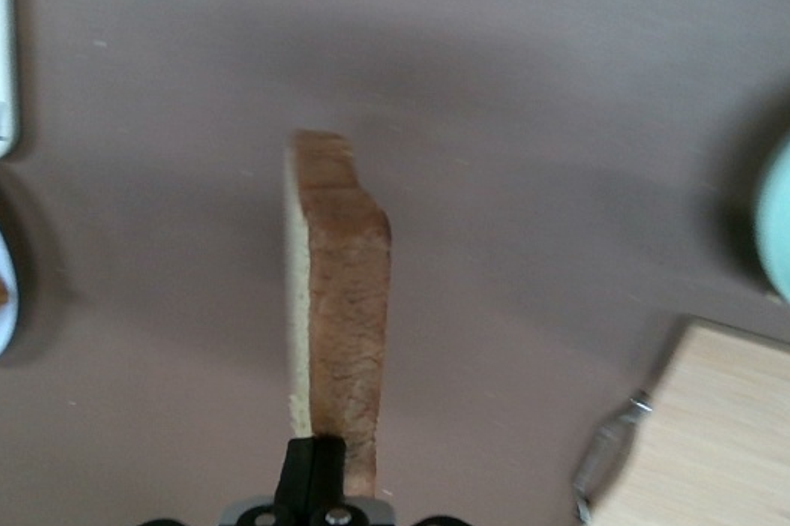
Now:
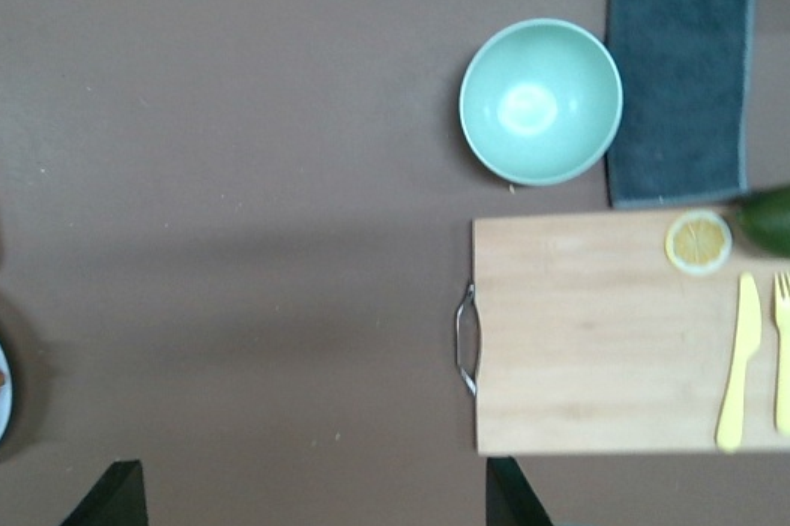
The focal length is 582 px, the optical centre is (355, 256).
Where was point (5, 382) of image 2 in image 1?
[8, 302]
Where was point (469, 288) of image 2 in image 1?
[640, 404]
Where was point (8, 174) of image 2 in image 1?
[55, 34]
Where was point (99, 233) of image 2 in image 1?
[158, 153]
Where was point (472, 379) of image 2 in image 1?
[587, 505]
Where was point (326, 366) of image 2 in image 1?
[402, 417]
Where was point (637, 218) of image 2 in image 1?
out of view
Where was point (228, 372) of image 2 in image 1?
[278, 377]
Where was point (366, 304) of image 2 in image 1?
[484, 369]
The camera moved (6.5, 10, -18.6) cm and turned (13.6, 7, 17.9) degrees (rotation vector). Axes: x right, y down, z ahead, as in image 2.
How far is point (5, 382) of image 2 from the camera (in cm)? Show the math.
Match in image 1: (8, 302)
Lens distortion: small
With the camera's turn undone = (8, 302) rotated by (-13.6, -7, -17.9) degrees = (-67, 593)
Disparity in y = 593 − 382 = 211 px
Pixels from centre = 593 − 256 = 337 px
Depth = (focal length × move down − pixels from centre × move ahead) ÷ disparity = (582 × 10 − 337 × (-18.6)) ÷ 211 = (5820 − (-6268.2)) ÷ 211 = 12088.2 ÷ 211 = 57.3 cm
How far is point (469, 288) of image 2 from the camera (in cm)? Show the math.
Match in image 1: (640, 404)
Lens distortion: small
With the camera's turn undone = (640, 404) rotated by (-13.6, -7, -17.9) degrees = (627, 458)
Disparity in y = 458 − 288 = 170 px
Pixels from centre = 458 − 256 = 202 px
Depth = (focal length × move down − pixels from centre × move ahead) ÷ disparity = (582 × 10 − 202 × (-18.6)) ÷ 170 = (5820 − (-3757.2)) ÷ 170 = 9577.2 ÷ 170 = 56.3 cm
